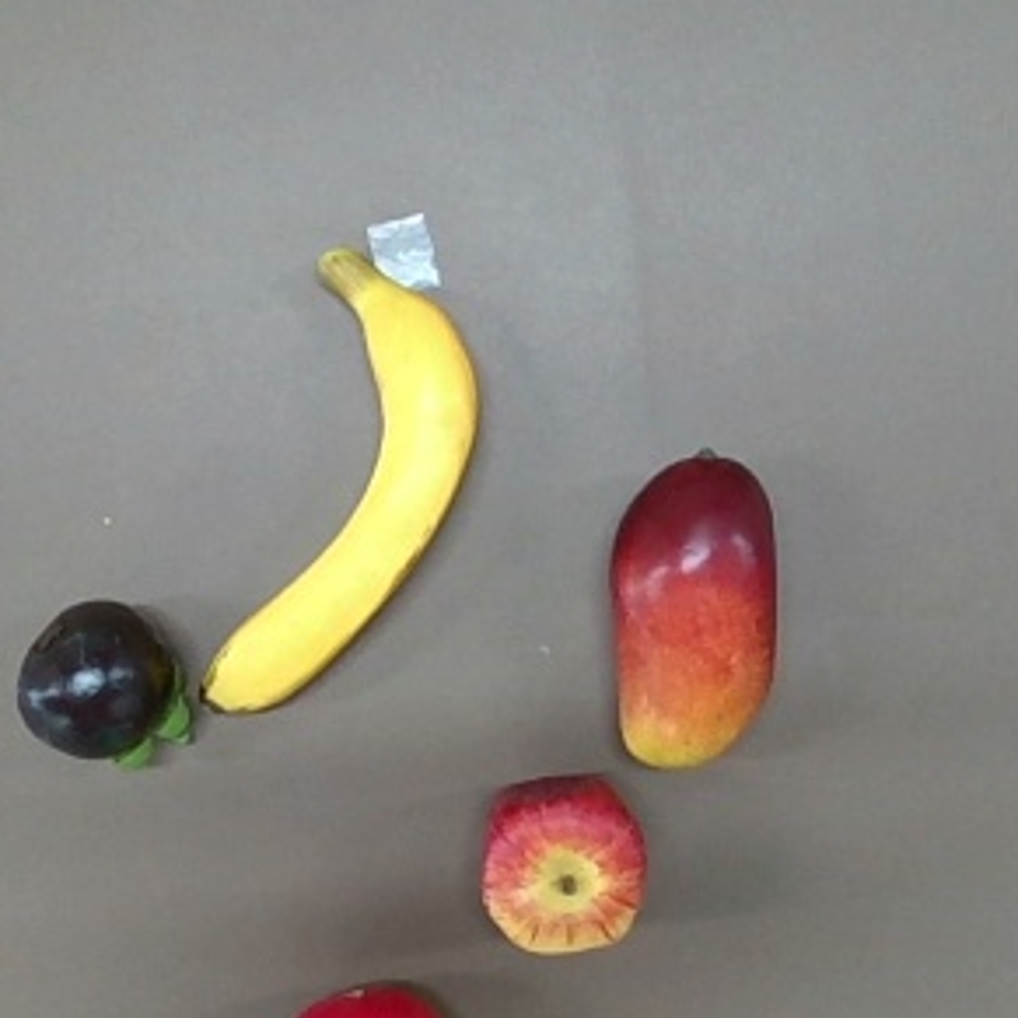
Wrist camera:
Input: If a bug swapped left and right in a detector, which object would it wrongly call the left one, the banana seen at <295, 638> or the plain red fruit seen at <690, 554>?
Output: The plain red fruit
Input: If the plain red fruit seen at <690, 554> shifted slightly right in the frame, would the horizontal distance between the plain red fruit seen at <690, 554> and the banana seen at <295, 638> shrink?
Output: No
